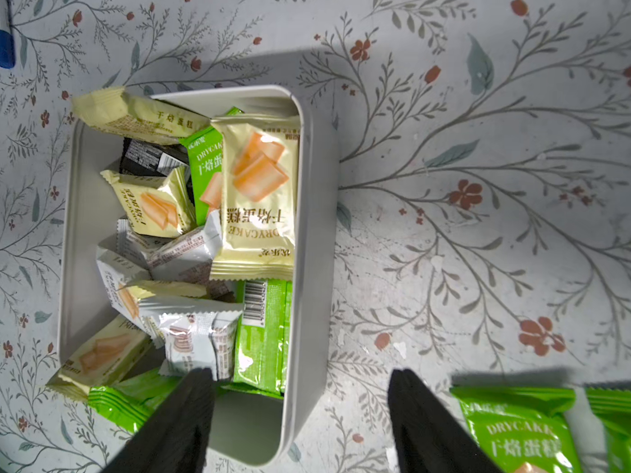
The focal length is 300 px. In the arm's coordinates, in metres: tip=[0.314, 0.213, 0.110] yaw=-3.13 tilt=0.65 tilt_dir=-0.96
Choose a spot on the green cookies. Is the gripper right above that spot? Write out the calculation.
Green cookies: at (540, 438)
Going straight down, the gripper lands at: (370, 308)
Offset right in the image ~ 0.082 m
Offset up in the image ~ -0.047 m
Image right, in the arm's axes = (cos(yaw), sin(yaw)) = (cos(-3.13), sin(-3.13)) = (-1.000, -0.012)
Image up, in the arm's axes = (-sin(yaw), cos(yaw)) = (0.012, -1.000)
Move = offset right * image right + offset up * image up = 0.082 * (-1.000, -0.012) + (-0.047) * (0.012, -1.000) = (-0.083, 0.046) m
New position = tip + move = (0.314, 0.213) + (-0.083, 0.046) = (0.231, 0.259) m
Distance to move = sqrt((-0.083)**2 + 0.046**2) = 0.095 m
Lined up (within 0.02 m)? 0.095 >= 0.02, so no
